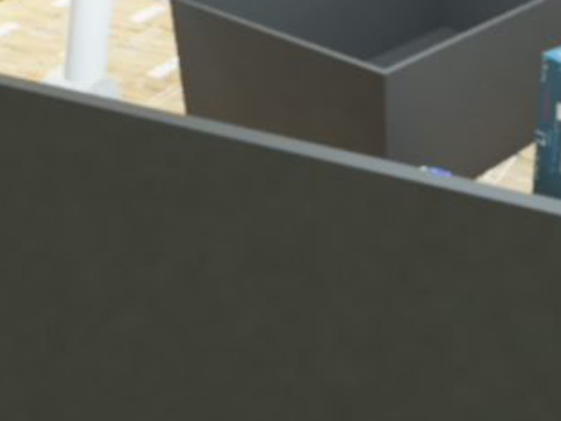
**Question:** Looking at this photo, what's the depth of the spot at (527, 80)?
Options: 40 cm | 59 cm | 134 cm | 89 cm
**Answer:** 134 cm

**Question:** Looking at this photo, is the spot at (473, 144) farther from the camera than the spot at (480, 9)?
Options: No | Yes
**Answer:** No

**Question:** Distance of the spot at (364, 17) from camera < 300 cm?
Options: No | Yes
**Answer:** Yes

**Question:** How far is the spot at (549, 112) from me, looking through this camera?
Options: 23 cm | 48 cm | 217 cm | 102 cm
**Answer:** 102 cm

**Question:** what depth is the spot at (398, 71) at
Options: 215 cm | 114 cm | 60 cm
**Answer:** 114 cm

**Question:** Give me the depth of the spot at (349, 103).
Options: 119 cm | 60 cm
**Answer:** 119 cm

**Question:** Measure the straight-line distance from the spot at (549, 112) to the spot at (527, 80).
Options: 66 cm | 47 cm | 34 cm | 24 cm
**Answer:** 34 cm

